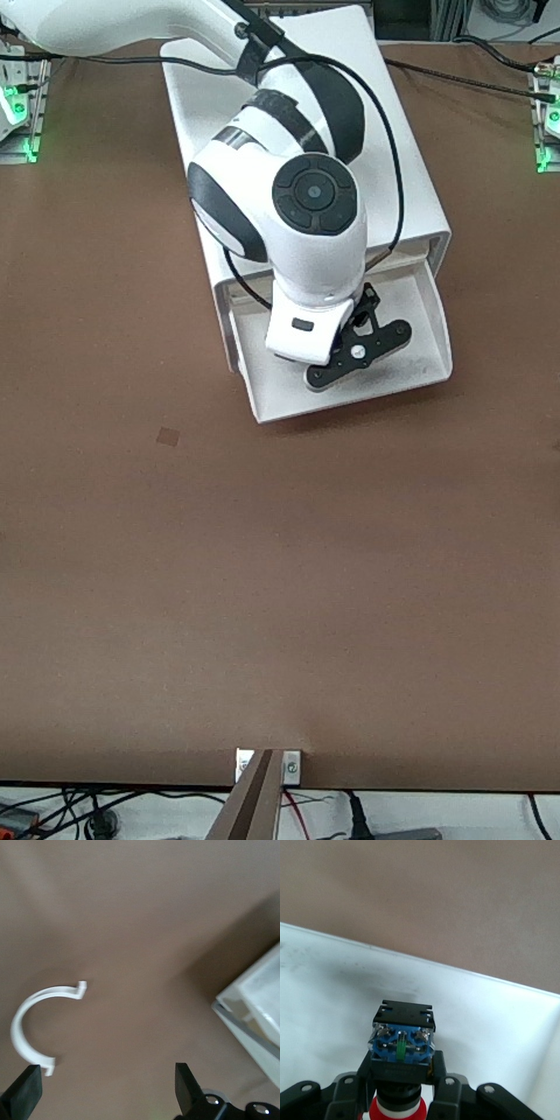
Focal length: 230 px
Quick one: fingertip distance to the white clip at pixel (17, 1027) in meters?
0.291 m
